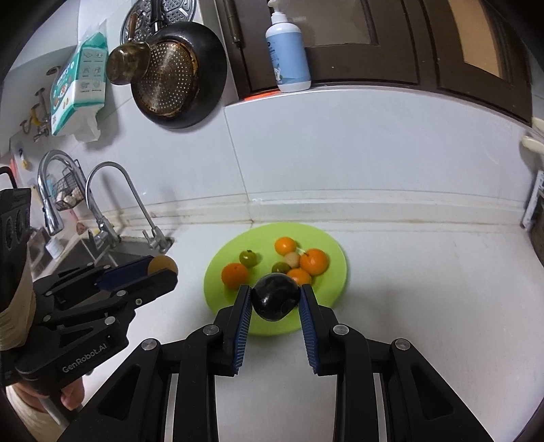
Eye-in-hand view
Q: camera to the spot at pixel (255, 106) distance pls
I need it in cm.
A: 30.8cm
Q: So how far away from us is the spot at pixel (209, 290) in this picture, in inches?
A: 11.8in
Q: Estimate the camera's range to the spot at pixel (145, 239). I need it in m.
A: 0.515m
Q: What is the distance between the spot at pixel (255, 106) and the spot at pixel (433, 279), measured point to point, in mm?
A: 401mm
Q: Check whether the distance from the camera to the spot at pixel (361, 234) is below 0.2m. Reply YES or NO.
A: NO
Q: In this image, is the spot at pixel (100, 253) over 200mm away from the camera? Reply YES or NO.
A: YES
